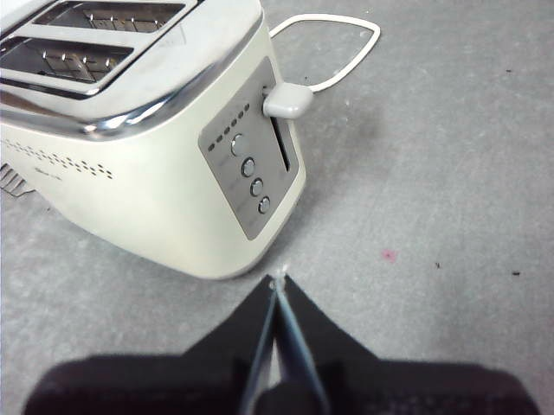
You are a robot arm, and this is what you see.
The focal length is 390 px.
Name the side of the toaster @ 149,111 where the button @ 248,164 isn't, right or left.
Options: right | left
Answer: left
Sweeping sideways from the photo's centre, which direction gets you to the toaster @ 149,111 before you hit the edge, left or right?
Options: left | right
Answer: left
